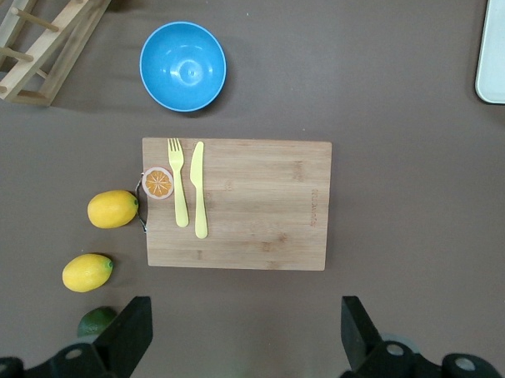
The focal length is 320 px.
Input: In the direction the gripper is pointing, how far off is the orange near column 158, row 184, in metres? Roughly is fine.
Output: 0.40 m
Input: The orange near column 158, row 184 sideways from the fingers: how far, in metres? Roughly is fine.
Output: 0.18 m to the left
